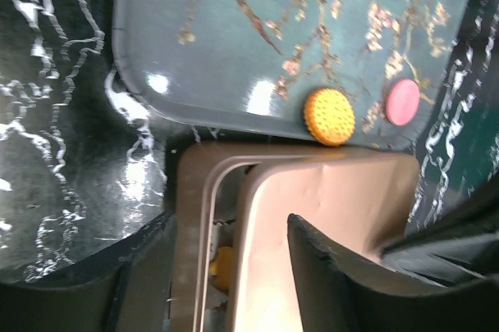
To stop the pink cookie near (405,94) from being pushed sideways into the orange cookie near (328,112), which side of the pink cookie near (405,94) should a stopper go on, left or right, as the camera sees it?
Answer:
left
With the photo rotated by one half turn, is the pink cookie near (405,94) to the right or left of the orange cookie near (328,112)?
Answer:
left
